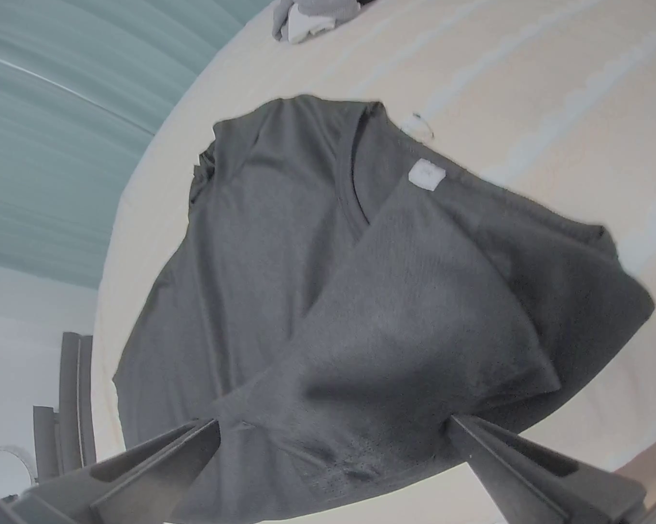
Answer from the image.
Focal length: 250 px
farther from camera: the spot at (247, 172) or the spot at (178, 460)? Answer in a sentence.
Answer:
The spot at (247, 172) lies farther out.
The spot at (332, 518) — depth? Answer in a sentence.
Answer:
The spot at (332, 518) sits about 4.0 inches away.
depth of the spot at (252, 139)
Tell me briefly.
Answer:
Looks like 10.4 inches.
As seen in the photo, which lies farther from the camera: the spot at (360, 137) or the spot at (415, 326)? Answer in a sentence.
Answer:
My answer is the spot at (360, 137).
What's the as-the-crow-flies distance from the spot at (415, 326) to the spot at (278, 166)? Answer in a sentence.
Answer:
It comes to 7.4 inches.
